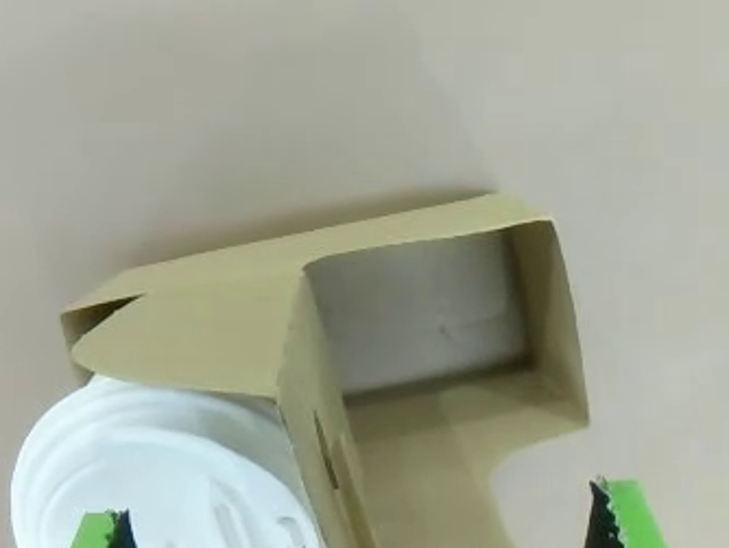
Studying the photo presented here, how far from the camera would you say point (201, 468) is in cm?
17.8

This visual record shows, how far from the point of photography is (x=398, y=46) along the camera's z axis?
1.140 ft

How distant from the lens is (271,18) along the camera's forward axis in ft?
1.124

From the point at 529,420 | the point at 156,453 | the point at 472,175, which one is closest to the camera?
the point at 156,453

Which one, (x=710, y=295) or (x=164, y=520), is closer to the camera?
(x=164, y=520)

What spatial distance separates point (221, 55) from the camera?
34.4 centimetres

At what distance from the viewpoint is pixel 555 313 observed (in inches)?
12.54

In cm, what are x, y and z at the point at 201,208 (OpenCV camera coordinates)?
(-7.3, -3.0, 35.2)

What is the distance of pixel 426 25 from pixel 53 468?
0.253 meters

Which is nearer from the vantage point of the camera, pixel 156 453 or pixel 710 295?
pixel 156 453

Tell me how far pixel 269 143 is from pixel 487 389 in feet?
0.491

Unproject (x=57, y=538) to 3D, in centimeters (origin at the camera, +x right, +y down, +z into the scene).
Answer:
(-7.7, 6.6, 18.2)

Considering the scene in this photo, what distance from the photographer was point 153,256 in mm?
353

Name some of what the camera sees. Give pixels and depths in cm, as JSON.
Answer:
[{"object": "carrier", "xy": [562, 330], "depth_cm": 31.5}, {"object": "lidded cup", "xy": [177, 529], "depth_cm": 18.2}]

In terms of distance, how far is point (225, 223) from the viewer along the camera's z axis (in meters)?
0.353

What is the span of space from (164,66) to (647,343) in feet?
0.866

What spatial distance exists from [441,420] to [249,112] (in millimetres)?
161

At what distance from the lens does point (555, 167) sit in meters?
0.359
